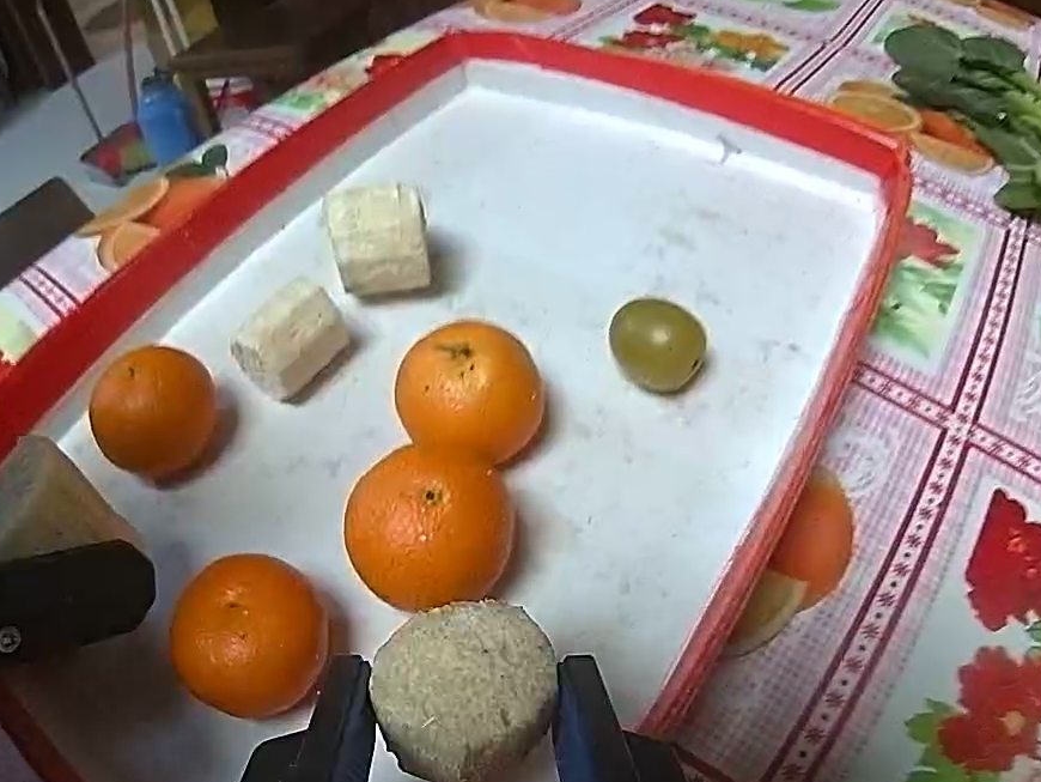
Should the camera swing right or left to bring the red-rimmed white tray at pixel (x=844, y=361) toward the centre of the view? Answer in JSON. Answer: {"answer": "right"}
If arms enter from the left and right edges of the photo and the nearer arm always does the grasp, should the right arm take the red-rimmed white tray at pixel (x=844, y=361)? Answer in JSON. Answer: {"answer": "yes"}
